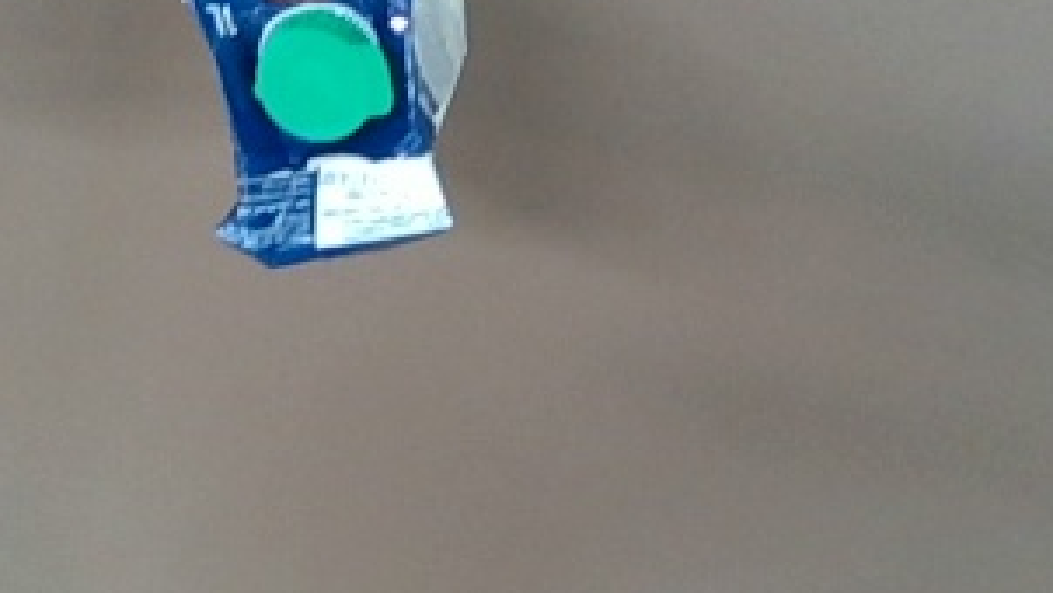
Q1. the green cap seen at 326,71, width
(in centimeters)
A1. 3.4

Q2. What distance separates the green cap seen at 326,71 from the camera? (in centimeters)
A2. 33.8

